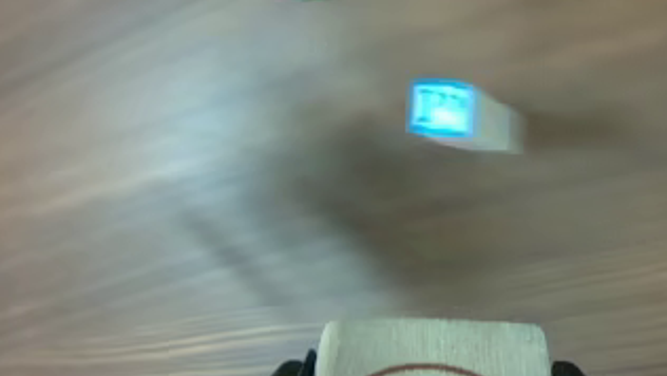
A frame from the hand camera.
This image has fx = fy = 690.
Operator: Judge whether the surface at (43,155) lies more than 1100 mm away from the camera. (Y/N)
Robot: N
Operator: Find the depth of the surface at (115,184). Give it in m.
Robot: Roughly 0.644 m
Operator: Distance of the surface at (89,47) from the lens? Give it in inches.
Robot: Roughly 26.2 in
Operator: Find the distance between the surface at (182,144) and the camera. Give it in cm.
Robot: Roughly 60.9 cm
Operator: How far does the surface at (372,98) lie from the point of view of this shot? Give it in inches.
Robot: Roughly 20.6 in
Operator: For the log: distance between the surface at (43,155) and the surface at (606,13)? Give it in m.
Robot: Roughly 0.526 m
